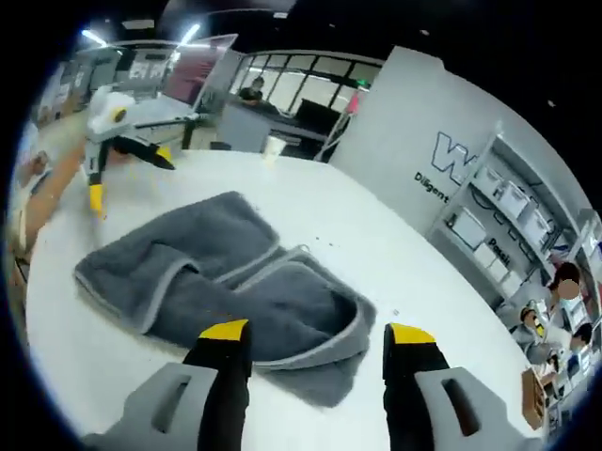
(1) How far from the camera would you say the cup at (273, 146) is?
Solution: ~25.9 in
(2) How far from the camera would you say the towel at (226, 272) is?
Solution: ~9.6 in
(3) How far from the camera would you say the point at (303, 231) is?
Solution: ~16.9 in
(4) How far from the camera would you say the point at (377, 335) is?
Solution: ~11.2 in
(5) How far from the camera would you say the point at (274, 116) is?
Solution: ~84.2 in
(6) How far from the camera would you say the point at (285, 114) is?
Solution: ~107.2 in
